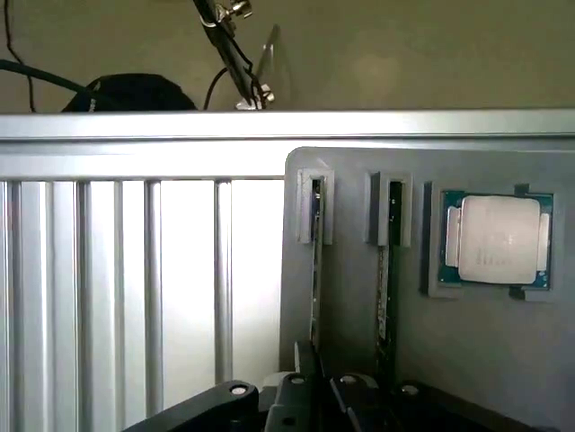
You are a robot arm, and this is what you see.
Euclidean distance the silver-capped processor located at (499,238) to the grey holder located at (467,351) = 0.061 metres
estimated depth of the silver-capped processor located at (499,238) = 0.167 metres
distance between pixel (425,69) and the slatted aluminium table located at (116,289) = 1.084 metres
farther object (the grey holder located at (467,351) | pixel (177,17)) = pixel (177,17)
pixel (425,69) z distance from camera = 1.030 metres
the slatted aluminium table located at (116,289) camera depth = 0.199 metres
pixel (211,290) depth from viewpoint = 0.197 metres
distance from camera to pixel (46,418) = 0.199 metres
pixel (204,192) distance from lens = 0.196 metres
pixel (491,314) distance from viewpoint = 0.180 metres
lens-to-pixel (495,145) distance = 0.190 metres
